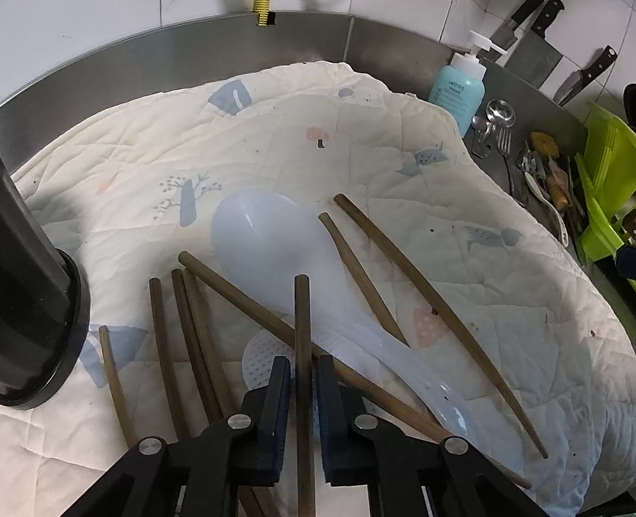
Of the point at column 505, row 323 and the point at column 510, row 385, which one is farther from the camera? The point at column 505, row 323.
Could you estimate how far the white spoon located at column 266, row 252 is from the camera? Approx. 17.5cm.
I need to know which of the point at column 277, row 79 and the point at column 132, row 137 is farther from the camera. The point at column 277, row 79.
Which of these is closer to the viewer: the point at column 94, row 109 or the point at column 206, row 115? The point at column 94, row 109.
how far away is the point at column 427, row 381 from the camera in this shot Approx. 12.9cm.
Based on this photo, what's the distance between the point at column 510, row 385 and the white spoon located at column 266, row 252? Approx. 17.7cm.
